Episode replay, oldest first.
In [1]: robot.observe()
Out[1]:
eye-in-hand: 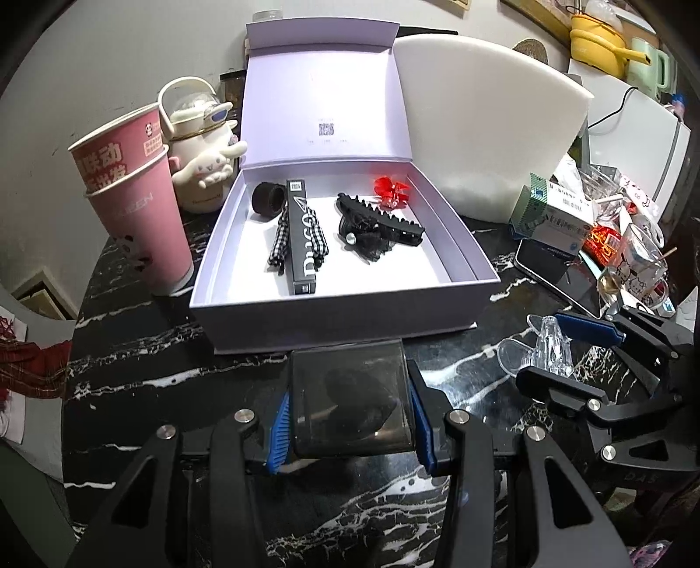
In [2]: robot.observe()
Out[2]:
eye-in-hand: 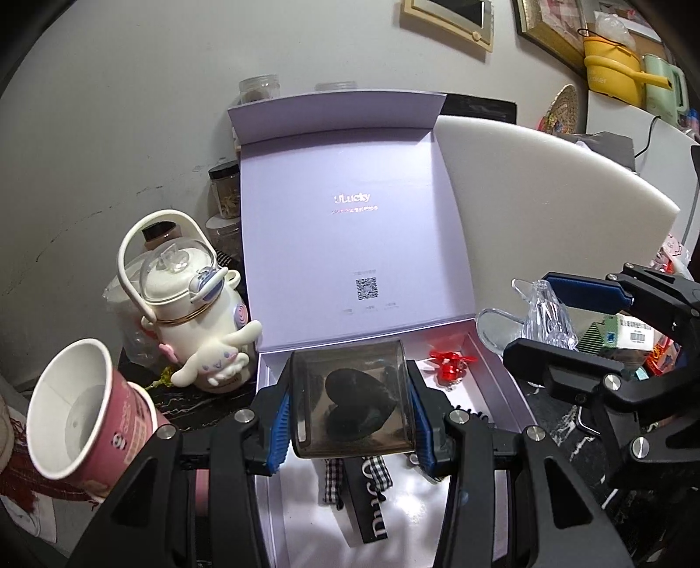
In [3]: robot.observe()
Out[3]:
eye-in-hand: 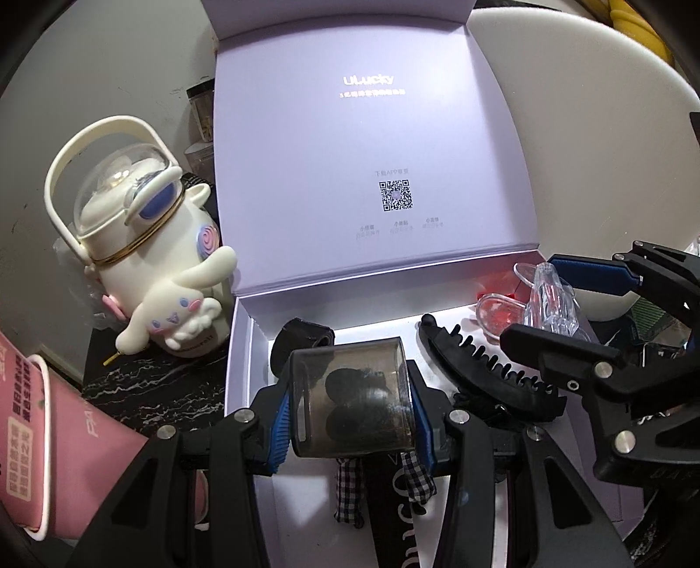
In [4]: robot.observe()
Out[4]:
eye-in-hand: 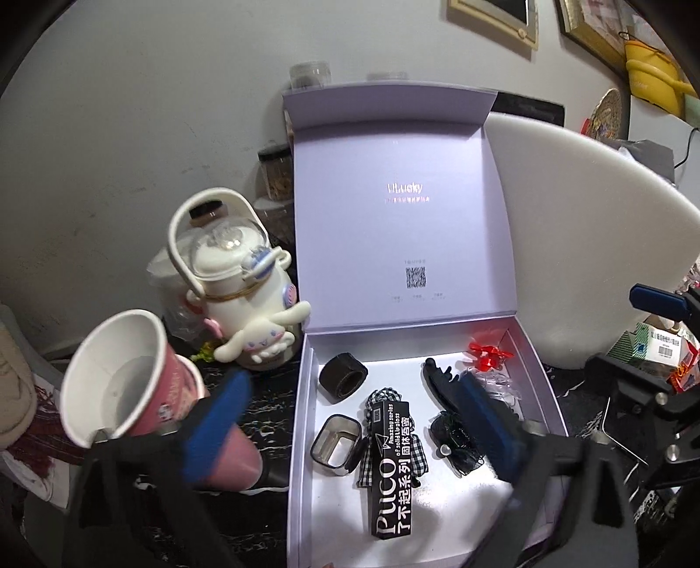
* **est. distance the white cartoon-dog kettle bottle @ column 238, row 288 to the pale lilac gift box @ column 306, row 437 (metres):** 0.138
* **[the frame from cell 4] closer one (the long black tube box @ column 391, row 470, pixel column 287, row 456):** long black tube box @ column 391, row 470
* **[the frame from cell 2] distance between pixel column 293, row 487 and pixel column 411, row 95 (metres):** 0.392
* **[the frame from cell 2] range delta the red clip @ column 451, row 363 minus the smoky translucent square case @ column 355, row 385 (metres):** 0.170
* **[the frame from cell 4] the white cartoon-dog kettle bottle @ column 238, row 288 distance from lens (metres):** 0.211
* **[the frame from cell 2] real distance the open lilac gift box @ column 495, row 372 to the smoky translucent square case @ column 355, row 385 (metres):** 0.197
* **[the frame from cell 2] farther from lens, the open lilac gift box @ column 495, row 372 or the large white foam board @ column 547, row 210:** open lilac gift box
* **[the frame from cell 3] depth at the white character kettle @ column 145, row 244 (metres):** 0.115
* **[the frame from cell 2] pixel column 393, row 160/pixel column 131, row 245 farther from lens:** pixel column 131, row 245
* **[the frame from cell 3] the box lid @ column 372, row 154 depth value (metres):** 0.150
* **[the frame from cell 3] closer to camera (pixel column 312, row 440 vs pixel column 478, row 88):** pixel column 312, row 440
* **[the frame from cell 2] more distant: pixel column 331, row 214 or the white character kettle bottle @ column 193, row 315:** pixel column 331, row 214
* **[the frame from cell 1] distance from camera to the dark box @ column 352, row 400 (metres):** 0.090
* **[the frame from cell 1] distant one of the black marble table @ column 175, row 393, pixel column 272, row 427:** black marble table @ column 175, row 393
